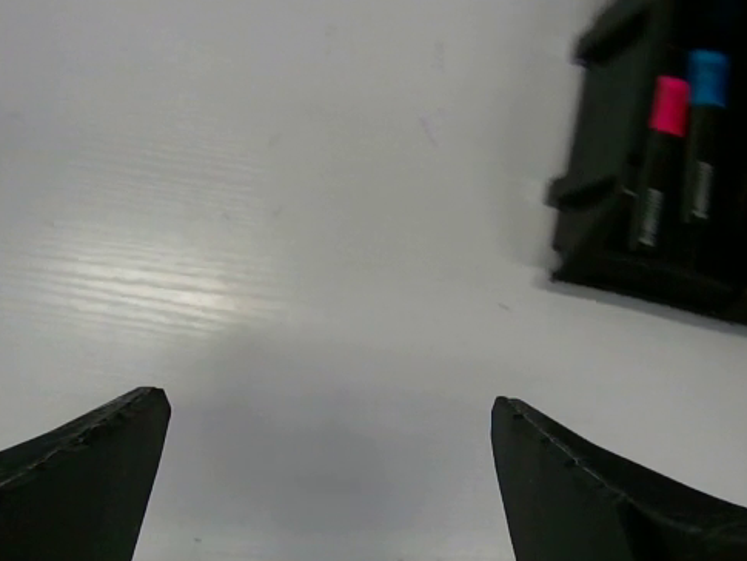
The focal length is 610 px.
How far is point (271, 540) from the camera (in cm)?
33.3
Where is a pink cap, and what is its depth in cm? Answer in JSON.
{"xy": [669, 117], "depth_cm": 36.3}
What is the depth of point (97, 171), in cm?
31.4
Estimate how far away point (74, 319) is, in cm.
31.3
